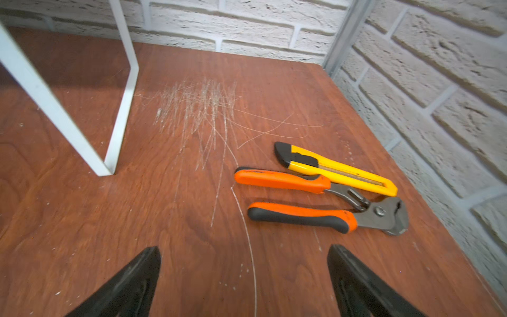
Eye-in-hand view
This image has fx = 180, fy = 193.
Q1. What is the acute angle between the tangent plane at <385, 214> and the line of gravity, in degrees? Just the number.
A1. 78

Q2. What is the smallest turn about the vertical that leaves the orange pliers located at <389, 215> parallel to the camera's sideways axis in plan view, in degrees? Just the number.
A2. 1

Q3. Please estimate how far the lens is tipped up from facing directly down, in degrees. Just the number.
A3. 42

